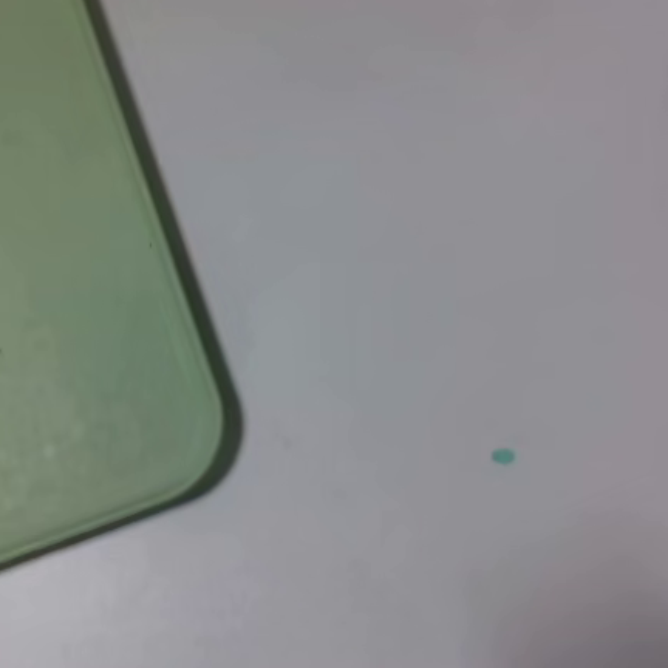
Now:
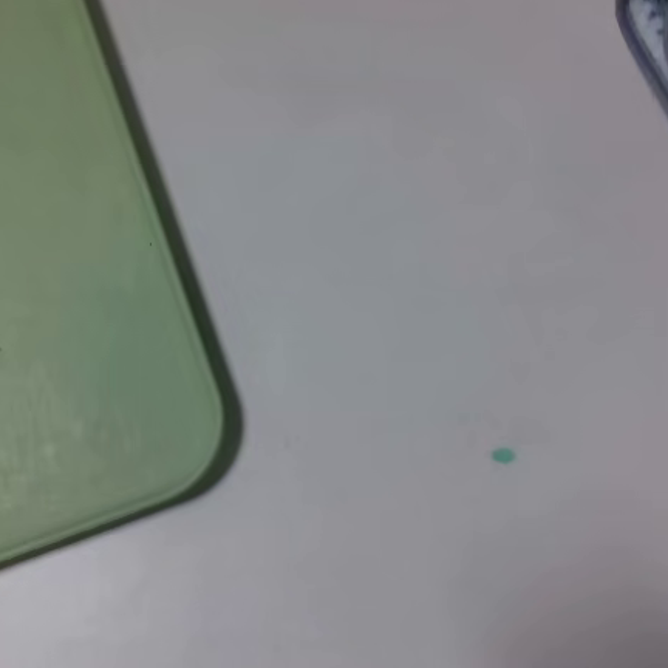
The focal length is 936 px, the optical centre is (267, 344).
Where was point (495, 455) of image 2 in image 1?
[495, 455]
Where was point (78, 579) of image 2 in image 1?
[78, 580]
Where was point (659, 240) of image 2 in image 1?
[658, 241]
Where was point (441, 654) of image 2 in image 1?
[441, 655]
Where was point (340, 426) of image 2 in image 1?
[341, 427]
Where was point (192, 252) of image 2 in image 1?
[192, 253]
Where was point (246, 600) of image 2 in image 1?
[247, 601]
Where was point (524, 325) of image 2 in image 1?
[524, 326]
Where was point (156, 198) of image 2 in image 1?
[156, 199]
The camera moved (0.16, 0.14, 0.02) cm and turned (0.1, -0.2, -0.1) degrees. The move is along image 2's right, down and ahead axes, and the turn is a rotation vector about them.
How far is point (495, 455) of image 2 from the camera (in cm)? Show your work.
Match in image 1: (495, 455)
Lens distortion: small
With the camera's turn undone = (495, 455) rotated by (-0.1, 0.2, 0.1) degrees = (498, 457)
Shift in x = 498 - 495 = 3 px, too small to triangulate
Depth by eye ≈ 36.7 cm
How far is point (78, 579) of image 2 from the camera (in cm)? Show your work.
Match in image 1: (78, 580)
Lens distortion: small
With the camera's turn undone = (78, 580) rotated by (-0.1, 0.2, 0.1) degrees = (81, 581)
Shift in x = 81 - 78 = 3 px, too small to triangulate
Depth by eye ≈ 37.5 cm
